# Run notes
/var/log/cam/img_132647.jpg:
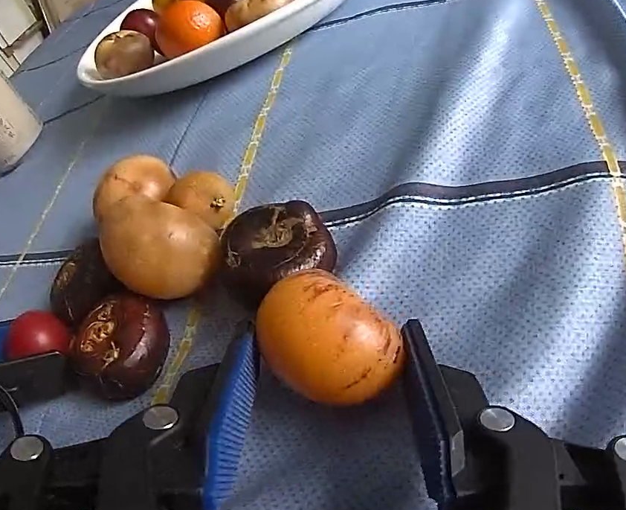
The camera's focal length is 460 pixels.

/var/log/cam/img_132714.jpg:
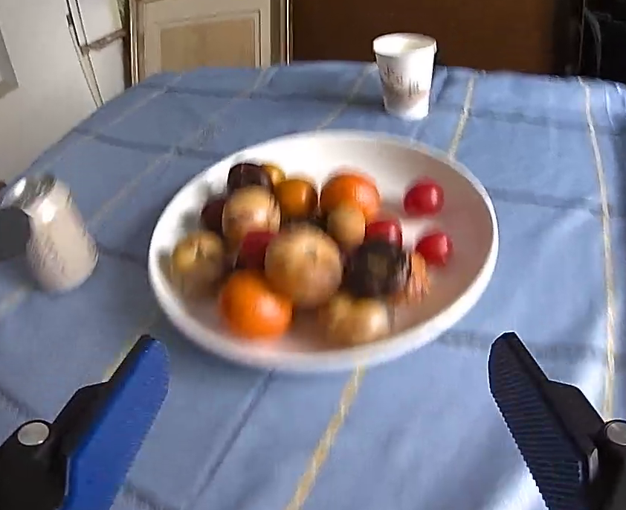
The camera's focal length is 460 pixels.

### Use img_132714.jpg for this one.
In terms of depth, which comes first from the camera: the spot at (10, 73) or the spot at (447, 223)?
spot at (447, 223)

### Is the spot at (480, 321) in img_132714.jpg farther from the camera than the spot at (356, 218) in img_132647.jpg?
Yes

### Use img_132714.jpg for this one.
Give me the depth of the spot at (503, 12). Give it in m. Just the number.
1.063

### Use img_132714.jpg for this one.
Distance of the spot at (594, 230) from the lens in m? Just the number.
0.336

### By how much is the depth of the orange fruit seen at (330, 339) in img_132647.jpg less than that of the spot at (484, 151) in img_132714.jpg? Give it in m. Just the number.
0.340

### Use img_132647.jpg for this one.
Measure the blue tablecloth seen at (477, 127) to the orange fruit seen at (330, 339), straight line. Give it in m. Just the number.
0.117

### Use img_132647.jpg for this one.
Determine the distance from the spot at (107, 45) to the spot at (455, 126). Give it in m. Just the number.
0.251

